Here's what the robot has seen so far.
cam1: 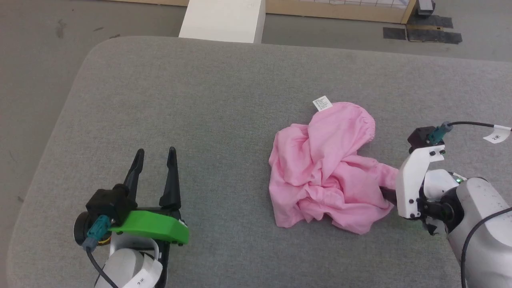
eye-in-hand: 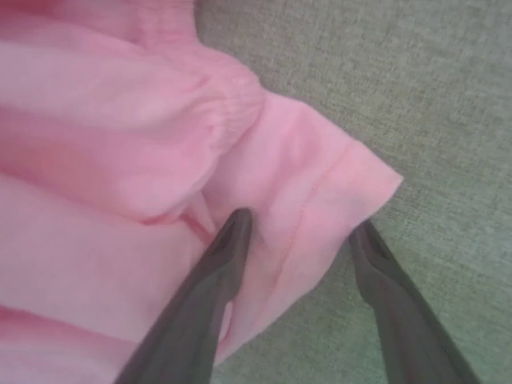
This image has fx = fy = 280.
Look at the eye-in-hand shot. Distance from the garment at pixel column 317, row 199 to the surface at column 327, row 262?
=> 0.022 metres
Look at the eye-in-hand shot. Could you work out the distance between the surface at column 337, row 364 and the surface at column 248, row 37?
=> 0.123 metres
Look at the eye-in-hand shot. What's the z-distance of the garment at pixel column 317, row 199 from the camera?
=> 0.093 metres
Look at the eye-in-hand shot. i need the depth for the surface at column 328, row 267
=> 0.095 metres
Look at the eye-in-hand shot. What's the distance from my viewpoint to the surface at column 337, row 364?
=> 0.100 metres
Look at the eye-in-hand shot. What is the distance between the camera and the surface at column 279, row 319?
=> 0.106 metres
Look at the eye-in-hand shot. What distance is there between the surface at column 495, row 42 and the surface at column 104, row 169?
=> 0.134 metres
